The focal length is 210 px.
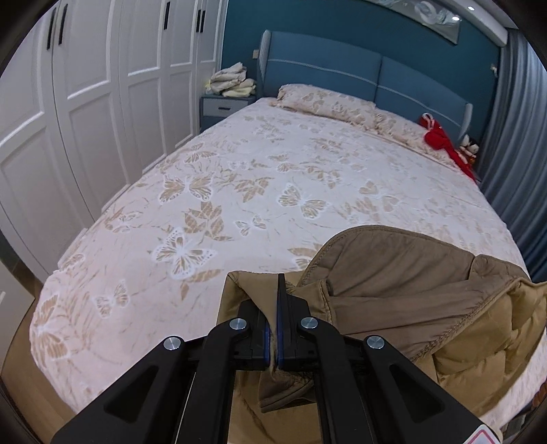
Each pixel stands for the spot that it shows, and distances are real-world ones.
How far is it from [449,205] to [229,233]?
0.87 meters

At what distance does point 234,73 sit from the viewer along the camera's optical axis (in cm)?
139.4

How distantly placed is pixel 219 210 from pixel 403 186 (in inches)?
25.95

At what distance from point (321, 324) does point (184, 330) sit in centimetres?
25.5

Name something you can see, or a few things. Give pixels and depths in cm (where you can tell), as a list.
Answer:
- tan quilted jacket [410, 300]
- wide bed [260, 191]: 52.0 cm

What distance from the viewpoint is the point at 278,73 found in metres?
1.33

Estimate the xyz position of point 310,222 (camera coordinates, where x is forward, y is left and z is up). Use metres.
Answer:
(0.465, -0.079, 0.015)

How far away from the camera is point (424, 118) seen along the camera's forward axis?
119.8 centimetres

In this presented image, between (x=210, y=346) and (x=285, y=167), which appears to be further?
(x=285, y=167)

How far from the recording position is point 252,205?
1.566 ft

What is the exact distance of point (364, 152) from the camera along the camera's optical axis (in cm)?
84.7

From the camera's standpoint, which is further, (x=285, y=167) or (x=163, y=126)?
(x=163, y=126)

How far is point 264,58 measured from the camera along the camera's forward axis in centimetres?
128.1

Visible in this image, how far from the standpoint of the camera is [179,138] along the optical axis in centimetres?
145.2

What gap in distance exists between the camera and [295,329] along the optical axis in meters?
0.08

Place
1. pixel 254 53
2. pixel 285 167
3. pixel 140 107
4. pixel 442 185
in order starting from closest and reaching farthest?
pixel 285 167 → pixel 442 185 → pixel 140 107 → pixel 254 53

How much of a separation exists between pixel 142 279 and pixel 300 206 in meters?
0.37

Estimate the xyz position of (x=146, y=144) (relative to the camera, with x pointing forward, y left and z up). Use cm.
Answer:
(109.8, 82.0, 54.5)
